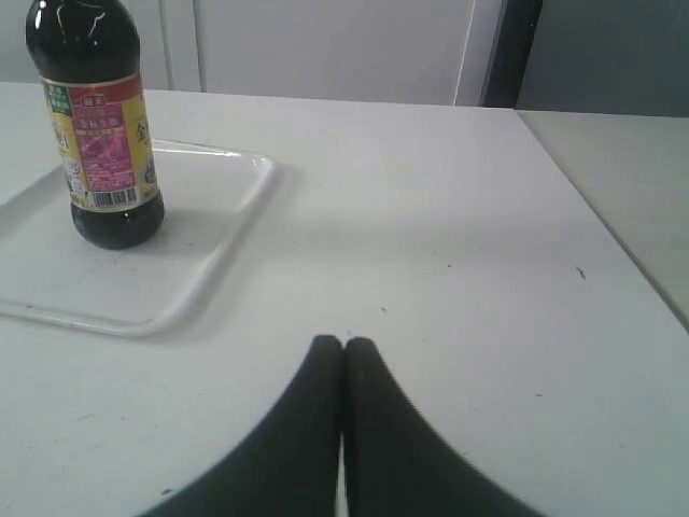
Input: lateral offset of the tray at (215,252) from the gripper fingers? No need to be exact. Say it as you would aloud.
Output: Left by ten centimetres.
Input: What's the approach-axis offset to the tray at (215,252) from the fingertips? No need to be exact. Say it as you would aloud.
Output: Twenty-eight centimetres.
